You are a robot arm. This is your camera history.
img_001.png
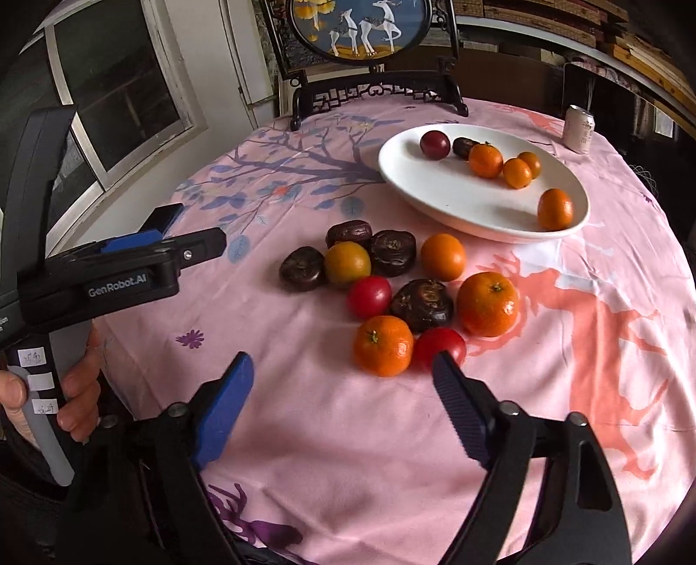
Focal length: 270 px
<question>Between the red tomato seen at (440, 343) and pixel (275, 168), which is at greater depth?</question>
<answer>pixel (275, 168)</answer>
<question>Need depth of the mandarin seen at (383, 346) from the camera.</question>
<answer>0.150 metres</answer>
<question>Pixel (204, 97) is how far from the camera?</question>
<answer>0.983 metres</answer>
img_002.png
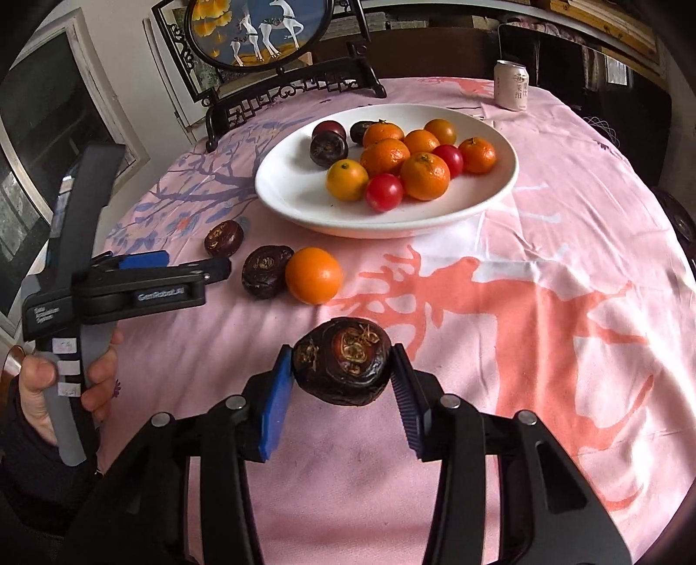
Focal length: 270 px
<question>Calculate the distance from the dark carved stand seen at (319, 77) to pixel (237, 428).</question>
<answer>0.618 metres</answer>
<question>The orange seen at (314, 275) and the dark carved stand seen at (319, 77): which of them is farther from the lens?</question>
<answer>the dark carved stand</answer>
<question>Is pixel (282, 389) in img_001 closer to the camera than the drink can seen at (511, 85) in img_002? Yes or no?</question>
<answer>yes</answer>
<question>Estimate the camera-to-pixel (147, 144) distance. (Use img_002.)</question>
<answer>0.953 metres</answer>
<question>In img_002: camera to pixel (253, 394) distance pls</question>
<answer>0.082 metres</answer>
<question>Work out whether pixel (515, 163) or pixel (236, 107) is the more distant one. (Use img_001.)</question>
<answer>pixel (236, 107)</answer>
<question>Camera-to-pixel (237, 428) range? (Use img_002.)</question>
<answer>0.067 metres</answer>
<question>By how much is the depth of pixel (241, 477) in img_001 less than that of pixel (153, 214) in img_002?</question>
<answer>0.236 metres</answer>
